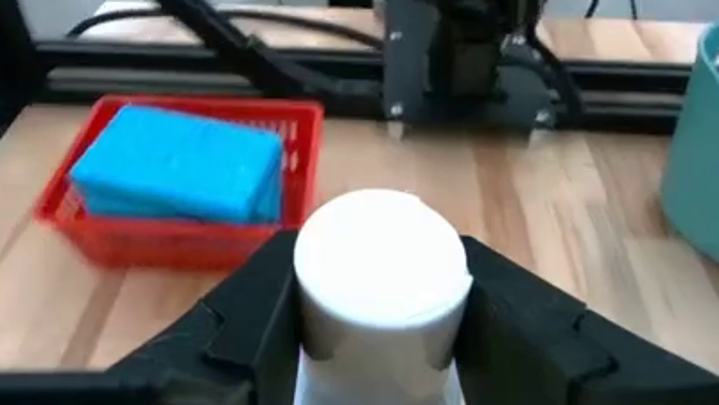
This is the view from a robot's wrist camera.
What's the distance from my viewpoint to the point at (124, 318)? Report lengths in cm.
Around 33.3 cm.
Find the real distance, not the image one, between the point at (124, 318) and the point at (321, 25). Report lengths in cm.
About 33.8 cm, straight-line.
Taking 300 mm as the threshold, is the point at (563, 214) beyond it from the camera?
yes
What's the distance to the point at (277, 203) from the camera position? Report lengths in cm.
34.5 cm, roughly.
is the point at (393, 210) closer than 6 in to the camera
yes
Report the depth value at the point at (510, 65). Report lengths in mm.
Maybe 464 mm.
